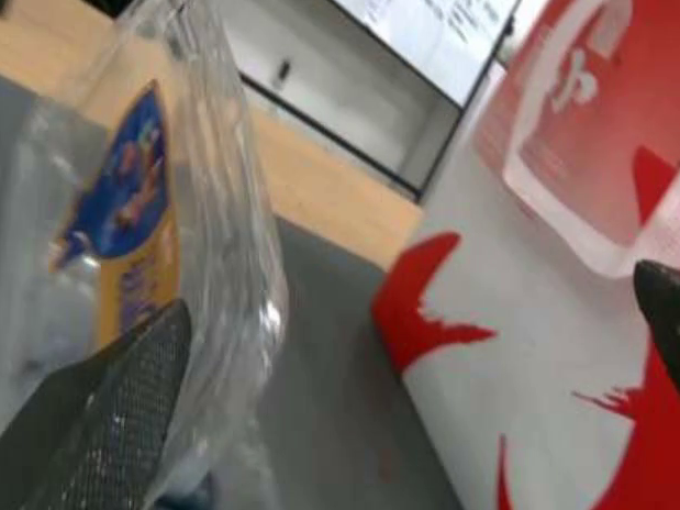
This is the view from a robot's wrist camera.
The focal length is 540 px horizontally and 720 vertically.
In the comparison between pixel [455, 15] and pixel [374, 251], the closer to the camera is pixel [374, 251].
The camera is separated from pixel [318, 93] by 10.6 feet.
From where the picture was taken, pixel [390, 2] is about 8.9 feet away.
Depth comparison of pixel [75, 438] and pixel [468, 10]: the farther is pixel [468, 10].
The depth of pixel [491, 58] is 9.9 feet.
